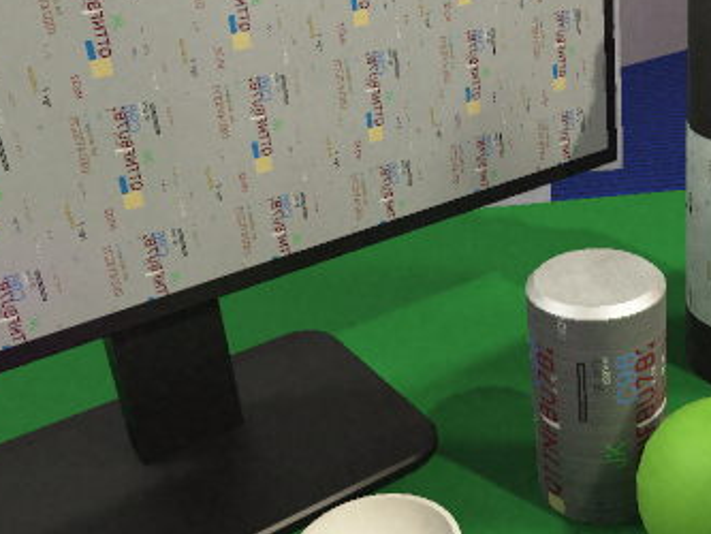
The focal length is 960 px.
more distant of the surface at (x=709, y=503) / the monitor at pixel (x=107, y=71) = monitor at pixel (x=107, y=71)
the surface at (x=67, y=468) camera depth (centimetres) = 56.7
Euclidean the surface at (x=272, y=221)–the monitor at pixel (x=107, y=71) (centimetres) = 11.3
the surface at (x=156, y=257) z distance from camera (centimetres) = 50.5
